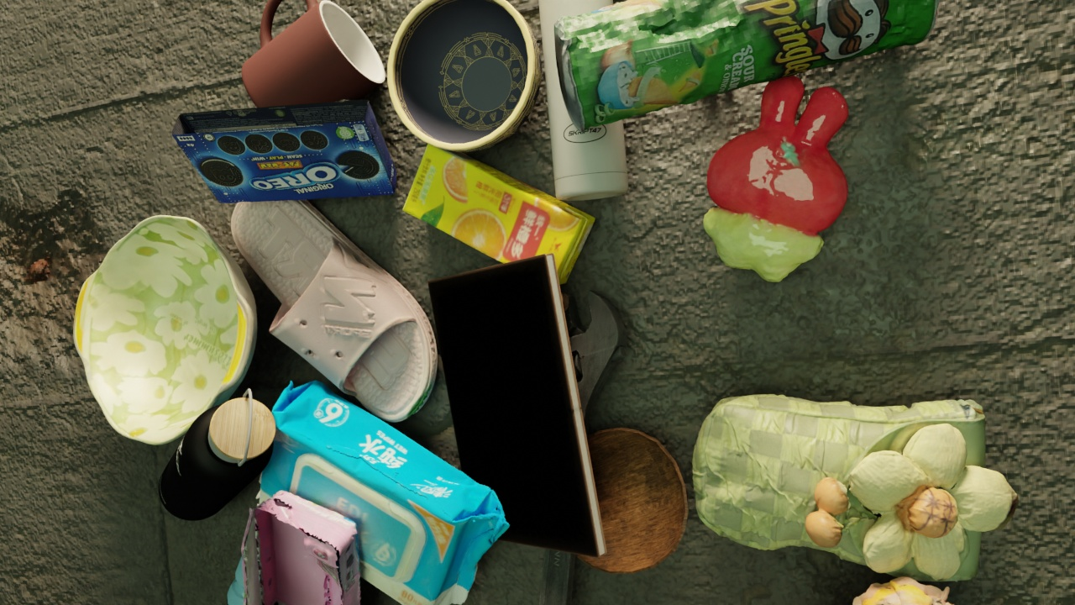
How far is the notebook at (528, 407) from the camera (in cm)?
57.3
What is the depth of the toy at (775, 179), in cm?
51.4
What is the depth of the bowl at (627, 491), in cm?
56.6
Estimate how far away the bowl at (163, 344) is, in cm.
66.0
